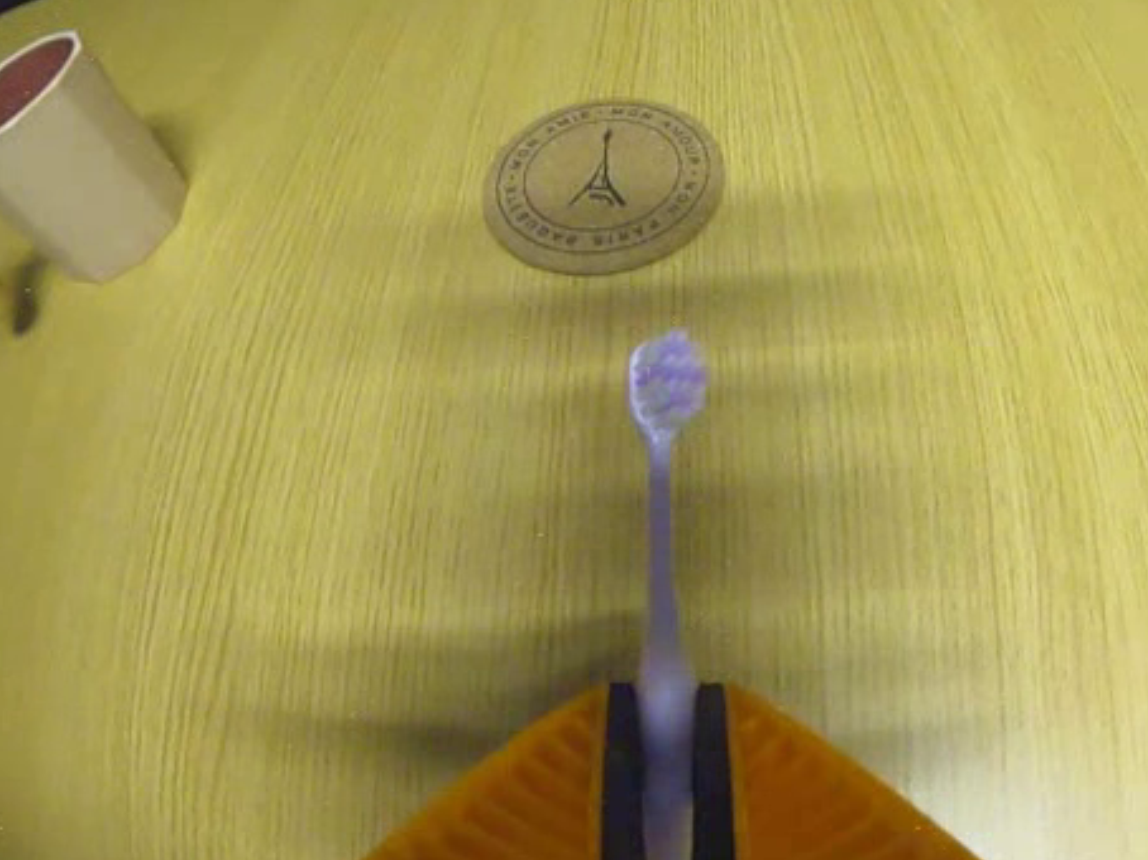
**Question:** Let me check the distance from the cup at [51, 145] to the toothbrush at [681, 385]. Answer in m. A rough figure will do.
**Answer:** 0.26 metres.

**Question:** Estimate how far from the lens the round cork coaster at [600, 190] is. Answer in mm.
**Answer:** 295 millimetres.

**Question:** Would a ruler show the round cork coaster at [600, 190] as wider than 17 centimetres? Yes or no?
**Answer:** No.

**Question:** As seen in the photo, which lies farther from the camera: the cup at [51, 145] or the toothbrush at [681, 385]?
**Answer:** The cup.

